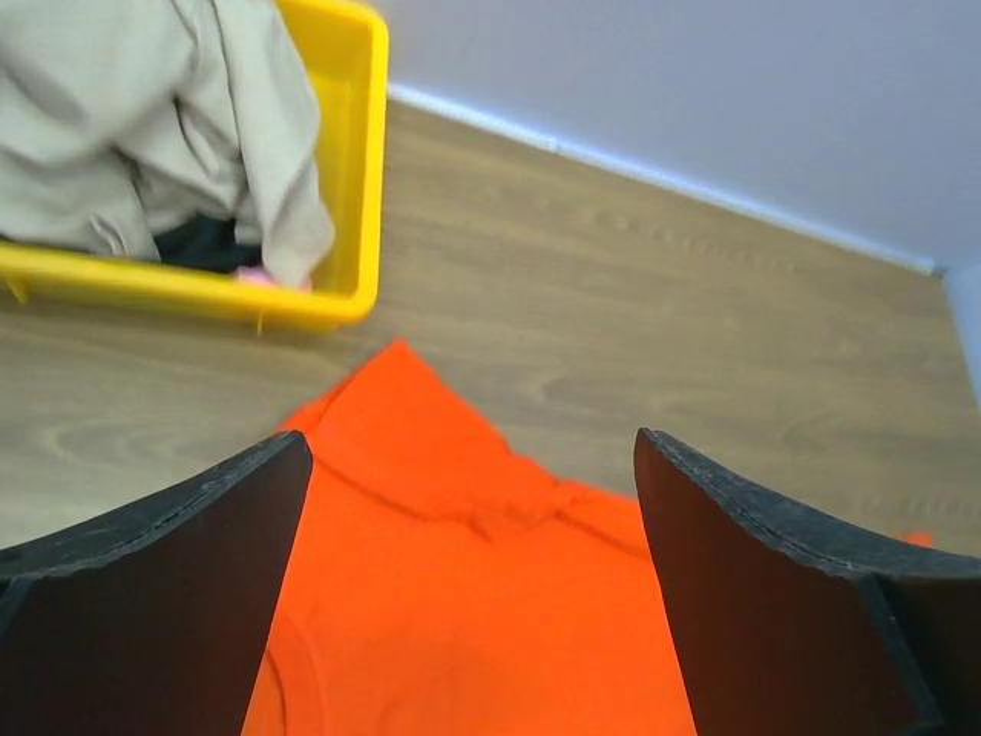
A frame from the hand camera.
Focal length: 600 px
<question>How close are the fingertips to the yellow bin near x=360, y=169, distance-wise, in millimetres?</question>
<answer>300</answer>
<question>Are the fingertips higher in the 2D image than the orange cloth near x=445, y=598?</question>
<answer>yes</answer>
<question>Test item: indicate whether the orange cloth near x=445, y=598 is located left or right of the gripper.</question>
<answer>left</answer>
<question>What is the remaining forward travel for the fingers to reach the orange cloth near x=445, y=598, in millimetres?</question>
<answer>45</answer>
